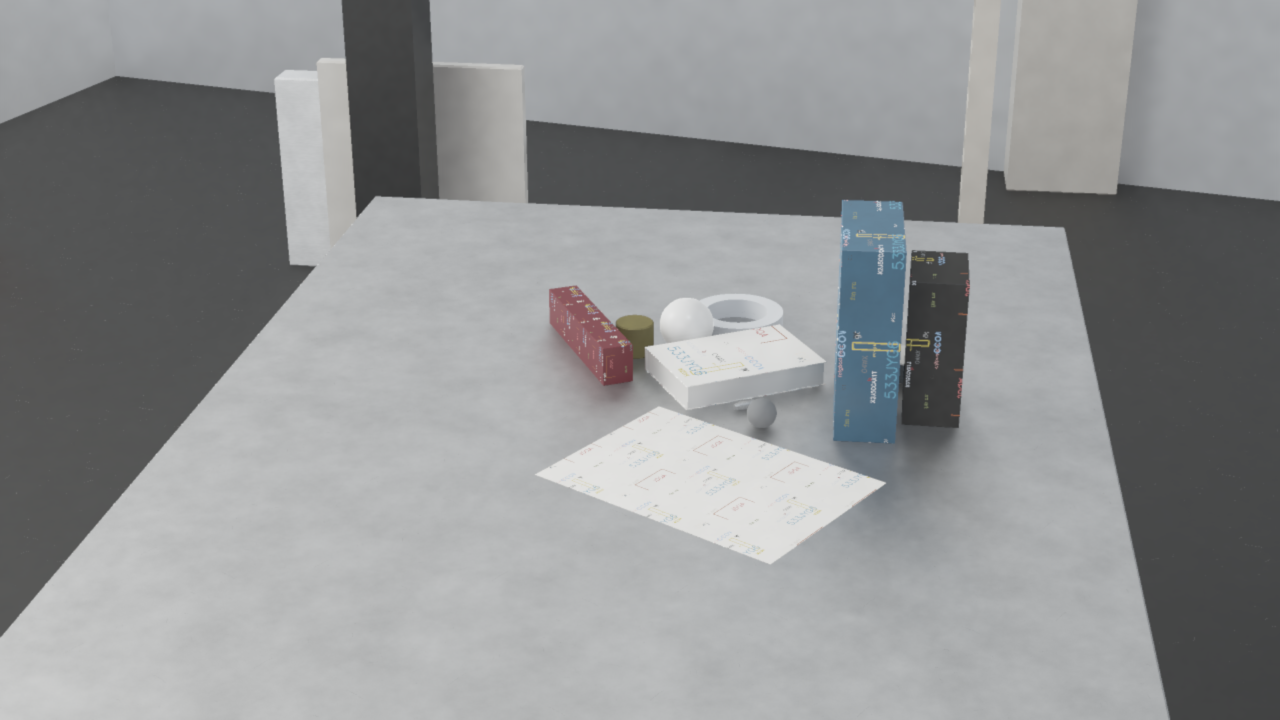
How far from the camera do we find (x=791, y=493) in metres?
1.849

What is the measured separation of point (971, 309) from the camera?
230.0 centimetres

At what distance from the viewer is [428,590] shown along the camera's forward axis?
167.6cm

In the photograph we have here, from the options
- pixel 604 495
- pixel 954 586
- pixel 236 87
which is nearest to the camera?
pixel 954 586

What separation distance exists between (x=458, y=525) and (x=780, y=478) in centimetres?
34.0

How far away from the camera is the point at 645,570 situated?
1709 millimetres

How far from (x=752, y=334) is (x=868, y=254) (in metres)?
0.313

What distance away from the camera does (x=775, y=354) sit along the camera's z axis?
6.885ft

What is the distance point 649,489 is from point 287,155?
2672 millimetres

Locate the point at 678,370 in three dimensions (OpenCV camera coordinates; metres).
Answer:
(0.044, 0.012, 2.058)

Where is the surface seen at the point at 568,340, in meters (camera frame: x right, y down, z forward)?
(-0.087, -0.024, 2.193)

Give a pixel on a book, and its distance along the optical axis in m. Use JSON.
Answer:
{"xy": [734, 366], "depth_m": 2.068}

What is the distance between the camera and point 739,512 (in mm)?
1812

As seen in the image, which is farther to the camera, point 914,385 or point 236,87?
point 236,87

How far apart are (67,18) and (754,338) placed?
4265 mm

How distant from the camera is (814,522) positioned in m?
1.793

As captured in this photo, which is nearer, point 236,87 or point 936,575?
point 936,575

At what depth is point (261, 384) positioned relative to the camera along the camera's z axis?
6.871 feet

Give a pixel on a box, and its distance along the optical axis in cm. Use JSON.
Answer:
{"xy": [591, 335], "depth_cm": 210.5}
